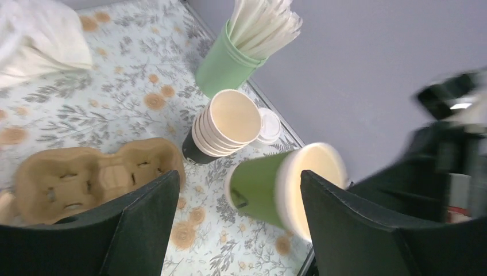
- Width across the top cup seen at (232, 118), please. I need it in cm.
- around 8.6 centimetres
- Which one is more distant from the lens: the top cup seen at (232, 118) or the green paper cup seen at (262, 183)?
- the top cup
- Say the depth of the white lid seen at (271, 129). I need it in cm.
- around 57.1 centimetres
